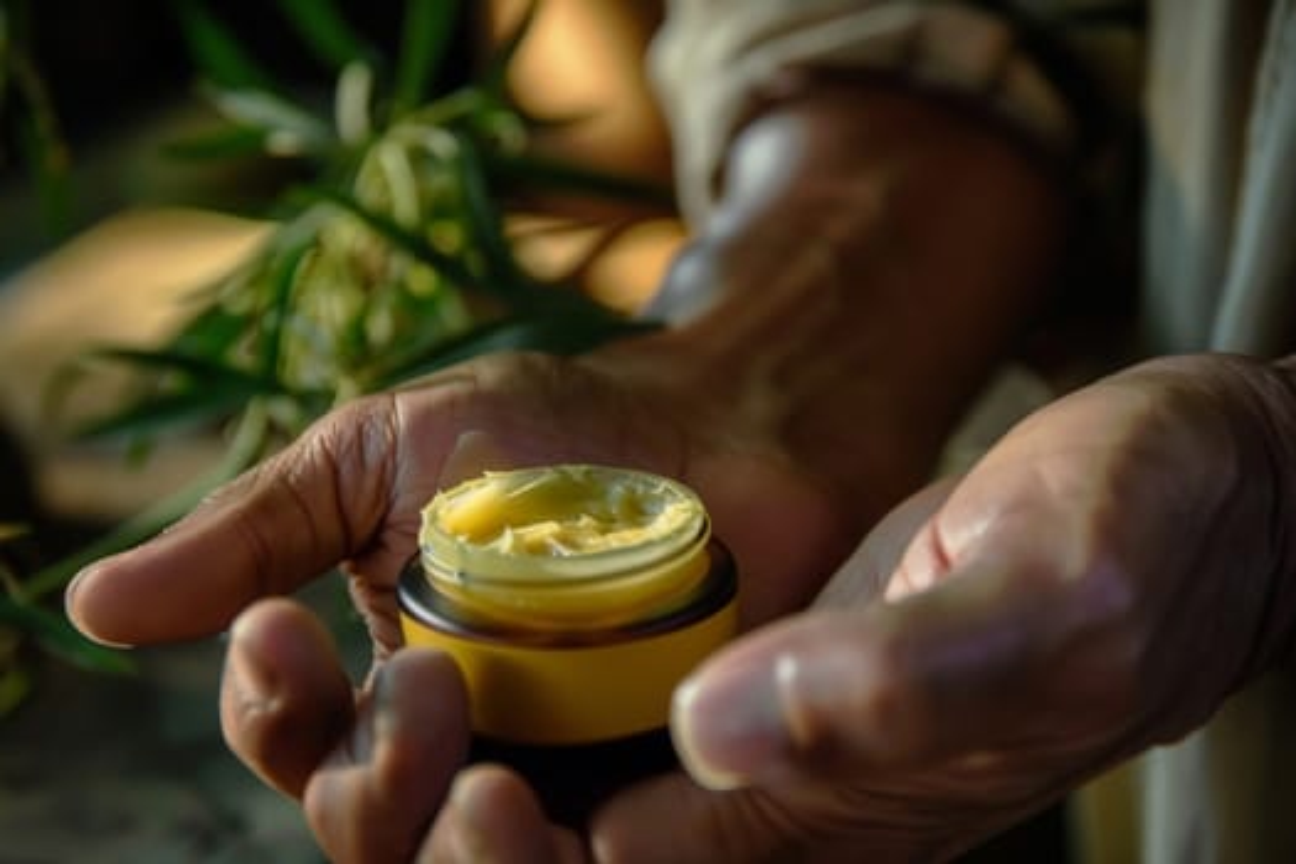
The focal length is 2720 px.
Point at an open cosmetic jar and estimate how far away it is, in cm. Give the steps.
Location: (571, 618)
Edges: (541, 467), (603, 796)
Size in the image = √((603 − 541)² + (796 − 467)²) = 335 px
Physical size ≈ 5.4 cm
Depth = focal length × physical size ÷ size in the image = 2720 × 5.4 ÷ 335 = 43.8 cm
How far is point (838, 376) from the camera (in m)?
0.59
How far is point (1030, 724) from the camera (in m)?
0.39
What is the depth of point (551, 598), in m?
0.43
